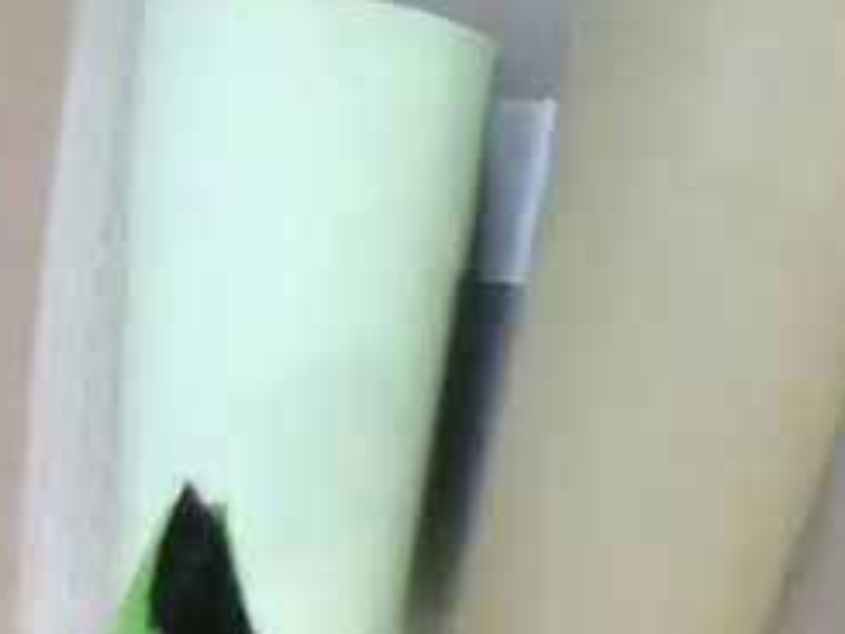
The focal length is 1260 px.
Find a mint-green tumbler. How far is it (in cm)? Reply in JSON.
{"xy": [308, 122], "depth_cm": 24.4}
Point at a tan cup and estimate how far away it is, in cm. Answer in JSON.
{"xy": [753, 105], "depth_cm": 23.2}
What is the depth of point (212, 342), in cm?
24.7
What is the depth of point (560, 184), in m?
0.25
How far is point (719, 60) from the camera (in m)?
0.23
